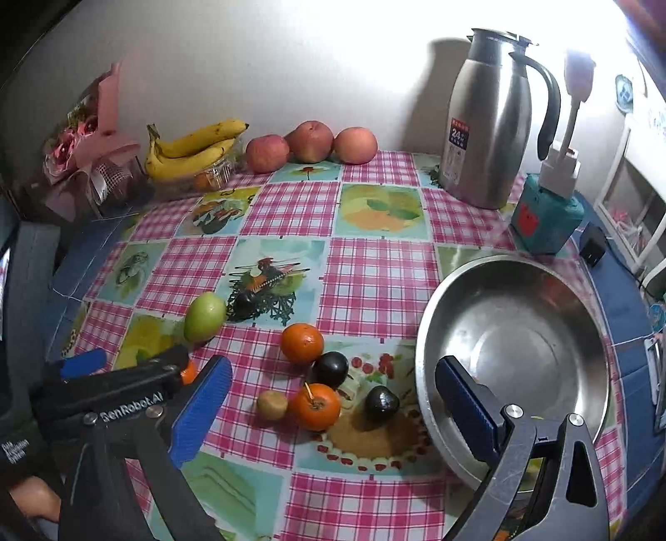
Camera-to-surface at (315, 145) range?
Approximately 15.3 inches
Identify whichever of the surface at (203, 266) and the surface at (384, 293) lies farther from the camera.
The surface at (203, 266)
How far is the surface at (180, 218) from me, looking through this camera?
Approximately 14.2 inches
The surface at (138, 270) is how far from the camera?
Approximately 12.1 inches
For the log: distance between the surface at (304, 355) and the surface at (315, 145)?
Approximately 13.9 inches
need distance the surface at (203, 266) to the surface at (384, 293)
Approximately 8.8 inches
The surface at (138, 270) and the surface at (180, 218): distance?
Approximately 4.4 inches
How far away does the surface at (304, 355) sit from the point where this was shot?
Approximately 7.6 inches
